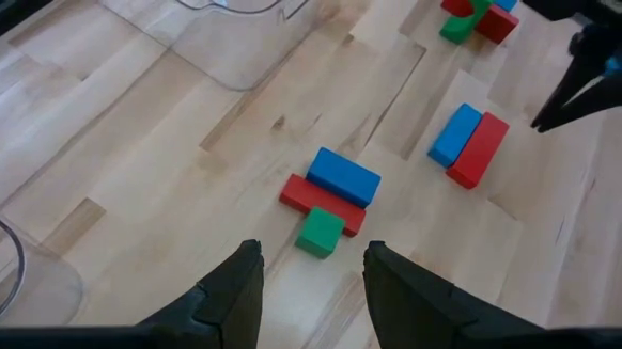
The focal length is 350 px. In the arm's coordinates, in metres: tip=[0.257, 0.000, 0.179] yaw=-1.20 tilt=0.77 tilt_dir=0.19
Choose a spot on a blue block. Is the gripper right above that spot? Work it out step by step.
Blue block: at (336, 174)
Spot straight below the gripper: (258, 308)
Offset right in the image: about 0.061 m
Offset up in the image: about 0.108 m
Image right, in the arm's axes = (cos(yaw), sin(yaw)) = (cos(-1.20), sin(-1.20)) = (0.362, -0.932)
Image up, in the arm's axes = (-sin(yaw), cos(yaw)) = (0.932, 0.362)
Move = offset right * image right + offset up * image up = 0.061 * (0.362, -0.932) + 0.108 * (0.932, 0.362) = (0.123, -0.018) m
Target = tip + move = (0.257, 0.000) + (0.123, -0.018) = (0.380, -0.018) m
Length of the move = sqrt(0.123^2 + (-0.018)^2) = 0.124 m
Lined up (within 0.02 m)? 0.124 >= 0.02, so no
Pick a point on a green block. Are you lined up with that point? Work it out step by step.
Green block: at (324, 224)
Spot straight below the gripper: (258, 308)
Offset right in the image: about 0.049 m
Offset up in the image: about 0.063 m
Image right, in the arm's axes = (cos(yaw), sin(yaw)) = (cos(-1.20), sin(-1.20)) = (0.362, -0.932)
Image up, in the arm's axes = (-sin(yaw), cos(yaw)) = (0.932, 0.362)
Move = offset right * image right + offset up * image up = 0.049 * (0.362, -0.932) + 0.063 * (0.932, 0.362) = (0.076, -0.023) m
Target = tip + move = (0.257, 0.000) + (0.076, -0.023) = (0.333, -0.023) m
Length of the move = sqrt(0.076^2 + (-0.023)^2) = 0.079 m
Lined up (within 0.02 m)? 0.079 >= 0.02, so no
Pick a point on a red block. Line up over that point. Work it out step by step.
Red block: at (466, 171)
Spot straight below the gripper: (258, 308)
Offset right in the image: about 0.199 m
Offset up in the image: about 0.128 m
Image right, in the arm's axes = (cos(yaw), sin(yaw)) = (cos(-1.20), sin(-1.20)) = (0.362, -0.932)
Image up, in the arm's axes = (-sin(yaw), cos(yaw)) = (0.932, 0.362)
Move = offset right * image right + offset up * image up = 0.199 * (0.362, -0.932) + 0.128 * (0.932, 0.362) = (0.191, -0.139) m
Target = tip + move = (0.257, 0.000) + (0.191, -0.139) = (0.448, -0.139) m
Length of the move = sqrt(0.191^2 + (-0.139)^2) = 0.236 m
Lined up to begin with (within 0.02 m)? 0.236 >= 0.02, so no
